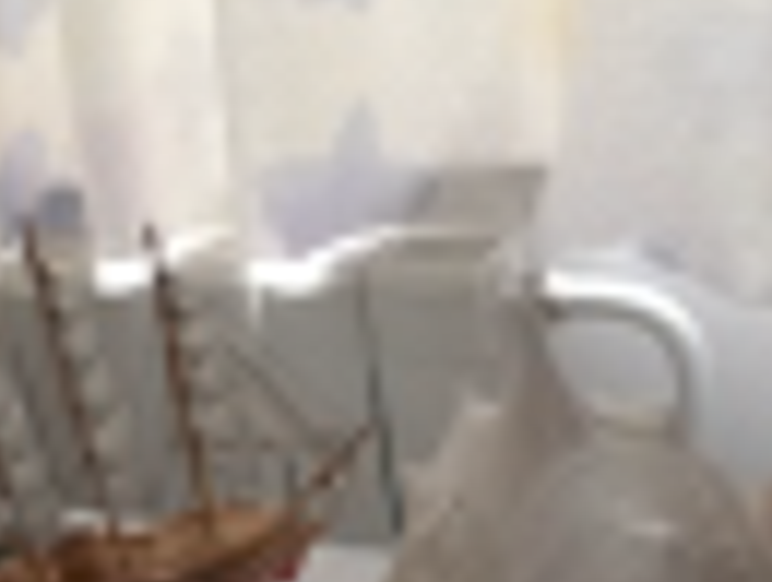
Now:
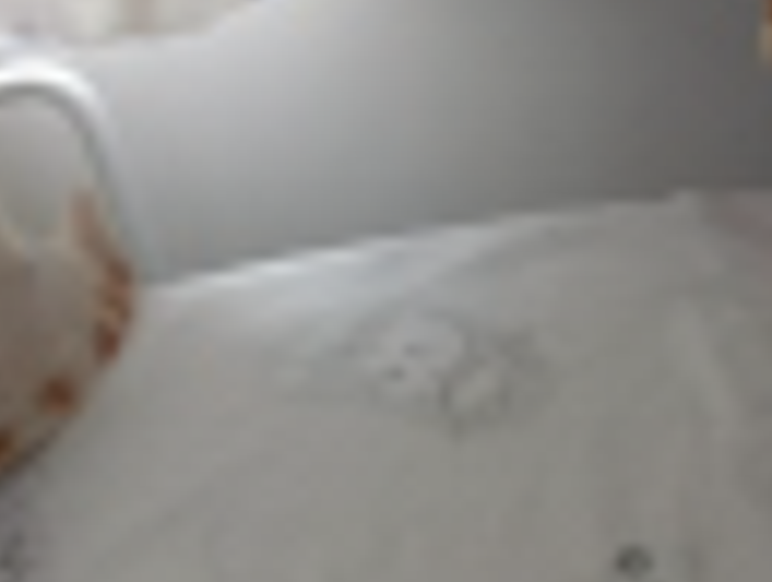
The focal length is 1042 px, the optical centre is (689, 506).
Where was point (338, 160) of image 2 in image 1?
out of view
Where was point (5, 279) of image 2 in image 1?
[762, 576]
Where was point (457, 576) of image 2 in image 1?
out of view
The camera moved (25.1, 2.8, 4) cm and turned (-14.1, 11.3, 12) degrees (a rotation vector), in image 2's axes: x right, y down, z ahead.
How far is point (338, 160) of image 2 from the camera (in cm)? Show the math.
In image 1: out of view, so can't triangulate
Estimated depth ≈ 68.9 cm
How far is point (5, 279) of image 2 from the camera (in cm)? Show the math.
In image 1: (762, 576)
Lens distortion: too large to triangulate
Estimated depth ≈ 39.2 cm
